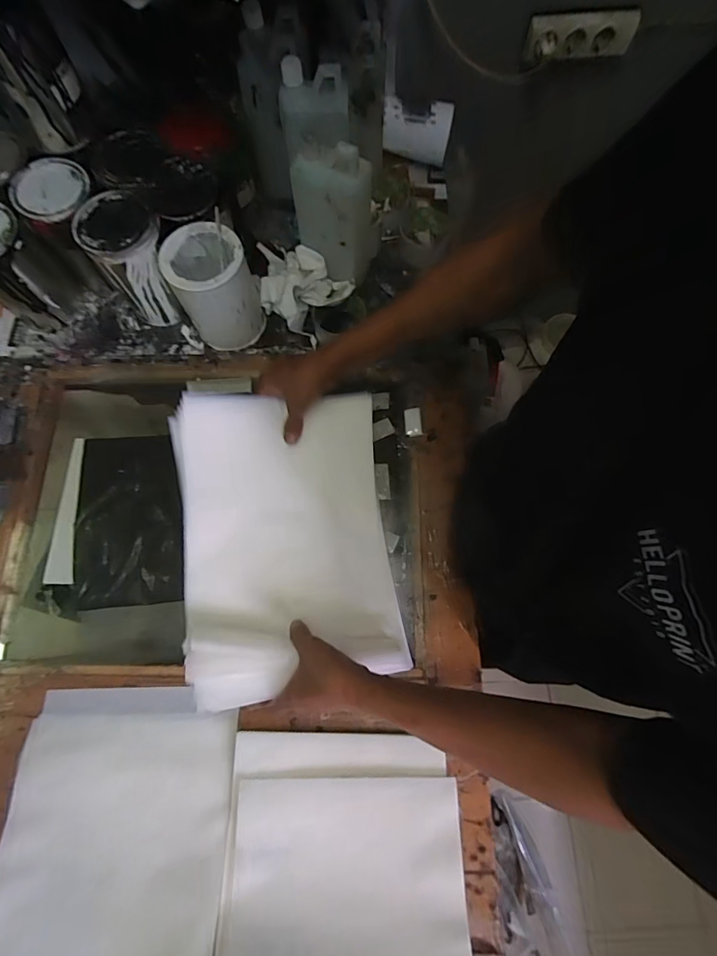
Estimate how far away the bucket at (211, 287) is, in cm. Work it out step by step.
Endpoints: (185, 225), (246, 348)
Actual size ~ 20.7 cm
Size in the image = sqrt((246 - 185)**2 + (348 - 225)**2) = 137 px
Focal length ~ 430 px
Distance = focal length * actual size / size in the image = 430 * 20.7 / 137 = 65.0 cm
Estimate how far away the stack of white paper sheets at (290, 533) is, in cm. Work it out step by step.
Endpoints: (253, 395), (253, 705)
Actual size ~ 39.5 cm
Size in the image = 705 - 395 = 310 px
Distance = focal length * actual size / size in the image = 430 * 39.5 / 310 = 54.8 cm
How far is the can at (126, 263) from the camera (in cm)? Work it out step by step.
Endpoints: (78, 209), (181, 323)
Actual size ~ 23.0 cm
Size in the image = sqrt((181 - 78)**2 + (323 - 209)**2) = 154 px
Distance = focal length * actual size / size in the image = 430 * 23.0 / 154 = 64.2 cm
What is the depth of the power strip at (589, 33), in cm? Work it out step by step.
Endpoints: (525, 39), (636, 33)
Actual size ~ 19.1 cm
Size in the image = sqrt((636 - 525)**2 + (39 - 33)**2) = 111 px
Distance = focal length * actual size / size in the image = 430 * 19.1 / 111 = 74.0 cm
